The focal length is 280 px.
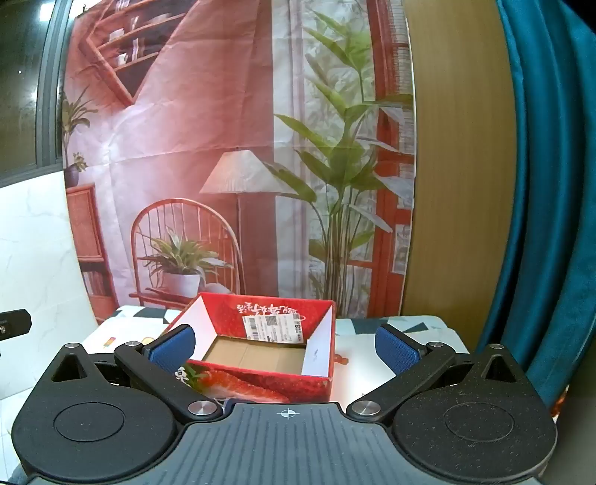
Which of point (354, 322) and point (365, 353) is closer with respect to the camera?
point (365, 353)

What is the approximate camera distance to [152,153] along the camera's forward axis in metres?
0.74

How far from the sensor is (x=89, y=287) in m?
0.95

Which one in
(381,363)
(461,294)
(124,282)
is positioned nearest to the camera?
(381,363)

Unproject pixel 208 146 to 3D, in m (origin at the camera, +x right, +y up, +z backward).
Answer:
(-0.218, 0.321, -0.722)

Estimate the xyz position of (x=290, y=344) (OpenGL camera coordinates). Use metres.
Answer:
(0.011, -0.188, -0.608)

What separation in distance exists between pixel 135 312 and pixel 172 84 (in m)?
0.70

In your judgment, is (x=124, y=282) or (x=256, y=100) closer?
(x=256, y=100)

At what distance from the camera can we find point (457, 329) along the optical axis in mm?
695

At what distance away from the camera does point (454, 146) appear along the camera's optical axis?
574 mm

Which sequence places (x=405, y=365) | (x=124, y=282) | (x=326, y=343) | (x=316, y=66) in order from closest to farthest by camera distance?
(x=405, y=365) → (x=326, y=343) → (x=316, y=66) → (x=124, y=282)

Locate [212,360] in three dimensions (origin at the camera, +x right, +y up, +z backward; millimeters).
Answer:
(-159, -219, -571)

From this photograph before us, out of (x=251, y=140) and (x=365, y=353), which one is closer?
(x=365, y=353)

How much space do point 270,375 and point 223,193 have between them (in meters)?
0.55

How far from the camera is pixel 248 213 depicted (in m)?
0.78

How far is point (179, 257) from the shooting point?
0.86m

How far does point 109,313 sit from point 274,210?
2.678 ft

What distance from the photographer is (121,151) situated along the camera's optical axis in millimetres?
750

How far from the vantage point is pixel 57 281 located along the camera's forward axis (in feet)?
3.18

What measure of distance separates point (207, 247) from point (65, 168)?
2.270ft

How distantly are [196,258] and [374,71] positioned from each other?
76.6 centimetres

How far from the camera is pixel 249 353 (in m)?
0.59

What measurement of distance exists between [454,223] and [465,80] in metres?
0.39
